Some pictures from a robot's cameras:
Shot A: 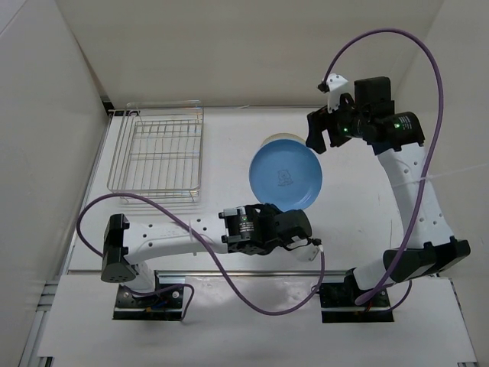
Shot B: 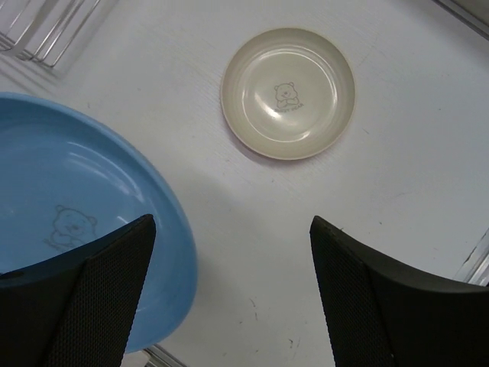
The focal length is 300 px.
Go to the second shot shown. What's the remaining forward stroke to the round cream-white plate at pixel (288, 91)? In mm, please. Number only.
333
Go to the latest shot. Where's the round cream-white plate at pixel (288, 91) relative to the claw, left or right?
right
